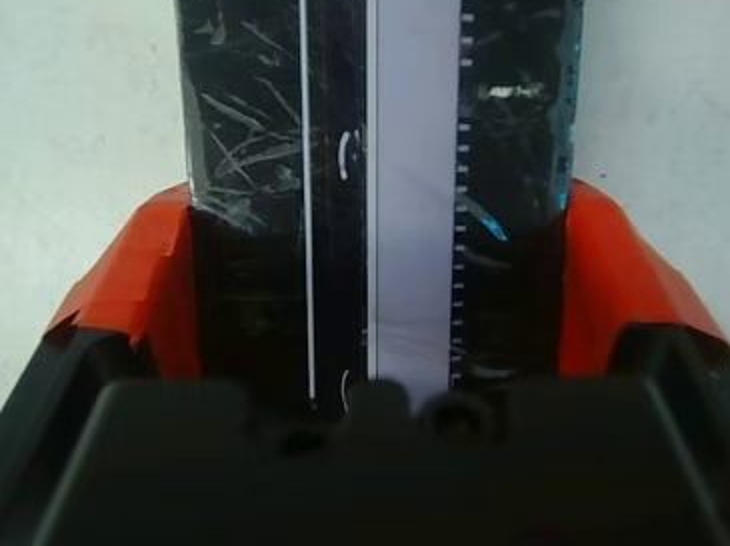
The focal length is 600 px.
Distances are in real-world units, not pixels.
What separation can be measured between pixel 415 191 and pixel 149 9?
0.229 feet

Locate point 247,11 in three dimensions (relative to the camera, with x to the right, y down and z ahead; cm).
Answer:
(-1.8, -4.0, 9.1)

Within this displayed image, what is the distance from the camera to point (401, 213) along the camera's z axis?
9.9cm

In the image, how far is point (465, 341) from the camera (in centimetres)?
10.5

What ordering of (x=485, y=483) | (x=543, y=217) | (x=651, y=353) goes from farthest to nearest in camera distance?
(x=543, y=217) → (x=651, y=353) → (x=485, y=483)

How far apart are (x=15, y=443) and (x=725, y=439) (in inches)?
3.12

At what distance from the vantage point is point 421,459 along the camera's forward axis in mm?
54

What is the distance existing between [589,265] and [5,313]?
122 mm

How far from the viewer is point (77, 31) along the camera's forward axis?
0.122 meters

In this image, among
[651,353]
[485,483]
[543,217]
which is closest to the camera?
[485,483]

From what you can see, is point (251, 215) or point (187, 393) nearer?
point (187, 393)

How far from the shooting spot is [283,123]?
9.6 cm

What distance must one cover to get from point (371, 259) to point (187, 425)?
5.0 cm

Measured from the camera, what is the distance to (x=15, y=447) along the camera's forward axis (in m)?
0.067

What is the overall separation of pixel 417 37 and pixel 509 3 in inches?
0.59

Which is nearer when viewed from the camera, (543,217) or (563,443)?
(563,443)

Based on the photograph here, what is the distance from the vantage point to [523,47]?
0.092 meters

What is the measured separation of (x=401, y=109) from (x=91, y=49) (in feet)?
0.232

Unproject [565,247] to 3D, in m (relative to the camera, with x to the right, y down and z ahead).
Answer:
(0.035, -0.005, 0.104)

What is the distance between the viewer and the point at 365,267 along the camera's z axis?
0.101m

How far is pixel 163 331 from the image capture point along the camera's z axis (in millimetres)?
89

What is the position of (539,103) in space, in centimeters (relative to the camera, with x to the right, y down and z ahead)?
(2.8, -2.7, 9.5)
